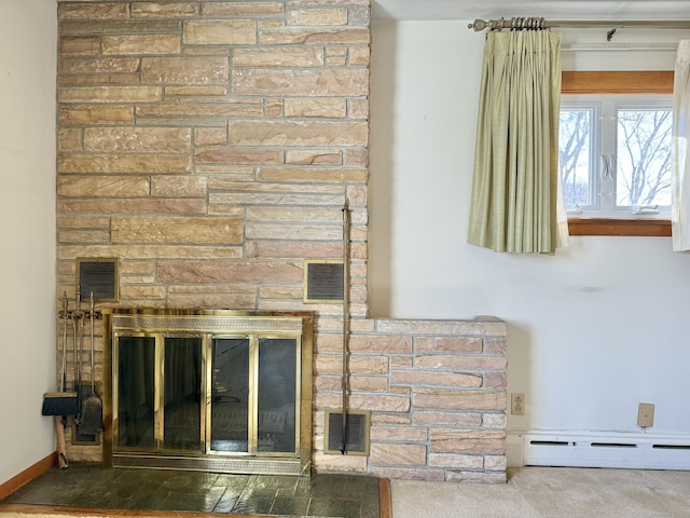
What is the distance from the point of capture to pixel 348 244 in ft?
7.65

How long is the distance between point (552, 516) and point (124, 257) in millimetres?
2345

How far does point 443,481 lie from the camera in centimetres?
228

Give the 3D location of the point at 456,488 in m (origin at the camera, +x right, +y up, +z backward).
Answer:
(0.53, -1.10, -2.22)

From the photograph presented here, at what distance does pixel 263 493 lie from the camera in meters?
2.12

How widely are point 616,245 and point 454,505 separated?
159cm

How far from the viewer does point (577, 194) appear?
8.43ft

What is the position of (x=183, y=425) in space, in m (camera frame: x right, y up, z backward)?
(-0.81, -0.84, -2.33)

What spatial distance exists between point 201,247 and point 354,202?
2.67 ft

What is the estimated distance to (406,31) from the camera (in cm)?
253

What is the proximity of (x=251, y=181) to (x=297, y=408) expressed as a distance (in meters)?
1.16

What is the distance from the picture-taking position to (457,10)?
239cm

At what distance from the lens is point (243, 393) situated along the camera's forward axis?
232 centimetres

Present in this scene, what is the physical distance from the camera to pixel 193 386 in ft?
7.63

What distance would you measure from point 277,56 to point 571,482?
2584 mm

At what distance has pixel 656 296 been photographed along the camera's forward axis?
2.50 metres

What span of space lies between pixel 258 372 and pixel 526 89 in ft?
6.44

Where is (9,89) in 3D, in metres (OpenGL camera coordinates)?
(-1.51, 0.76, -2.09)
